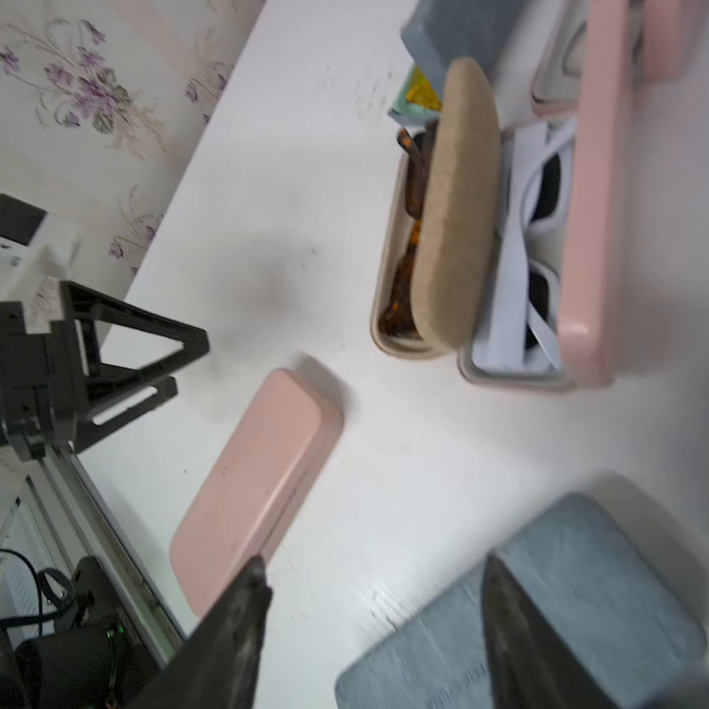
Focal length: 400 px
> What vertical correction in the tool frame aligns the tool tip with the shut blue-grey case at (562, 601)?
7.1 centimeters down
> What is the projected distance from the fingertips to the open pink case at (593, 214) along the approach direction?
approximately 10.0 centimeters
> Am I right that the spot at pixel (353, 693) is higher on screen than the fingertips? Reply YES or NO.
NO
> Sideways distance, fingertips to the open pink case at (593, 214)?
8.9 centimeters right
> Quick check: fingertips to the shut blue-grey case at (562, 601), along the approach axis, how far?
approximately 4.2 centimeters
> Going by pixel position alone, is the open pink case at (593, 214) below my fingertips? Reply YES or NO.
NO
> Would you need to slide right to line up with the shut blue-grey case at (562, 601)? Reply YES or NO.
YES
